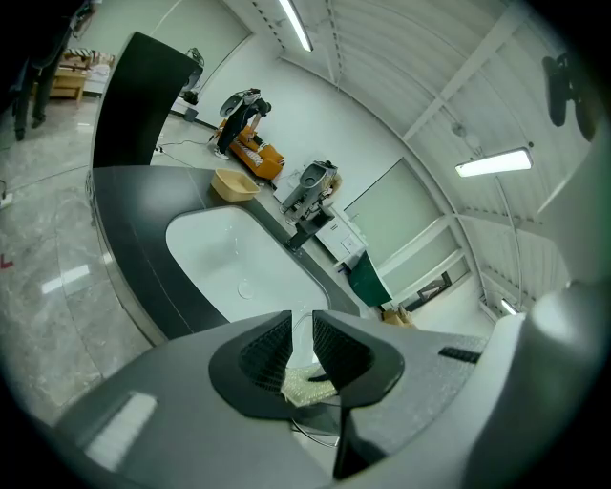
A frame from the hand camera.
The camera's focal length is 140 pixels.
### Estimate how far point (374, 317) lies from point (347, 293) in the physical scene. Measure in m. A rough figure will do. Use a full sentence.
Point (347, 293) and point (374, 317) sit about 1.0 m from each other.

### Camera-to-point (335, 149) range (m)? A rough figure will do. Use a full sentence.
In camera coordinates, point (335, 149) has a depth of 2.8 m.

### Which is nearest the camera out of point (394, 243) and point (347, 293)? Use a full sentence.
Comparing point (394, 243) and point (347, 293), the smaller distance from the camera belongs to point (347, 293).

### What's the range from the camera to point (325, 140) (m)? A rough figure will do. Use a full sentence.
Looking through the camera, point (325, 140) is about 2.8 m away.

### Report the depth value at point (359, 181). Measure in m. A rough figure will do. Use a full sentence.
Point (359, 181) sits 2.9 m from the camera.

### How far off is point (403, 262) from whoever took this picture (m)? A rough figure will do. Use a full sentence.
The depth of point (403, 262) is 3.0 m.

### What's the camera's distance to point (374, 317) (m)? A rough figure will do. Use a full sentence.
The photo places point (374, 317) at a depth of 2.8 m.

